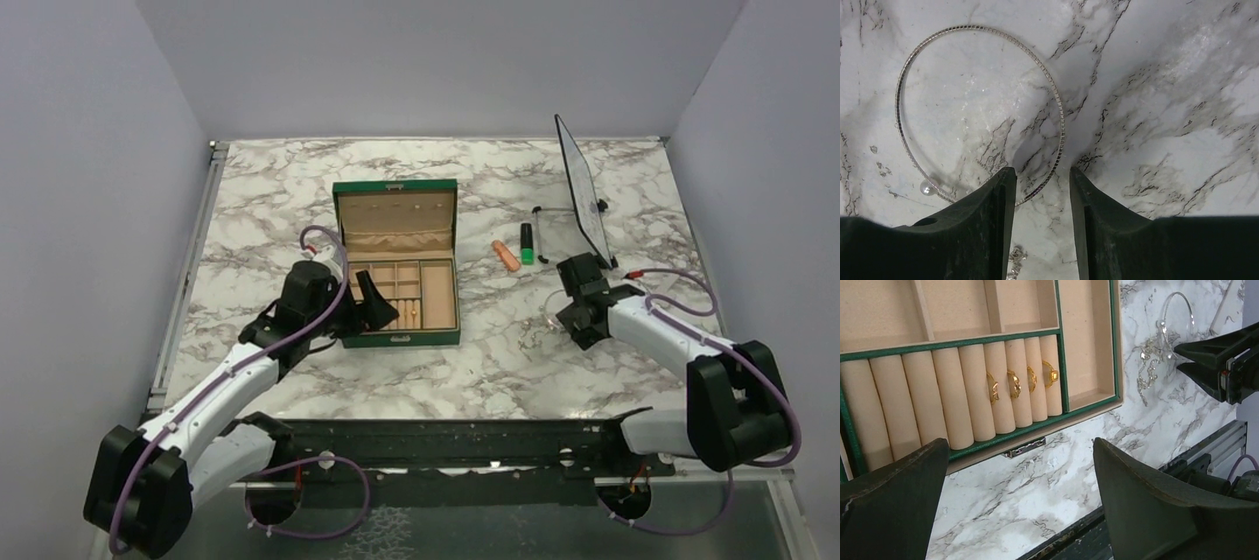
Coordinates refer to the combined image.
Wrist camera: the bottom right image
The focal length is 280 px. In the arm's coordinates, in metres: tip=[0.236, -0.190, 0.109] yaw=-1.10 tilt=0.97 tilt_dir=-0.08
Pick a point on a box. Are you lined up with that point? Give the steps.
Box: pixel (1088, 407)
Going straight down, the gripper lands at: (982, 433)
Error right in the image ≈ 0.100 m
Error up in the image ≈ 0.012 m
Image right, in the arm's axes = (cos(yaw), sin(yaw)) = (cos(-1.10), sin(-1.10)) = (0.454, -0.891)
Image up, in the arm's axes = (-sin(yaw), cos(yaw)) = (0.891, 0.454)
Move = error right × image right + error up × image up = 0.100 × (0.454, -0.891) + 0.012 × (0.891, 0.454) = (0.056, -0.084) m
Goal = tip + move = (0.236, -0.190) + (0.056, -0.084) = (0.292, -0.274) m
Distance to move = √(0.056² + (-0.084)²) = 0.101 m
Lined up (within 0.02 m)? 0.101 ≥ 0.02, so no
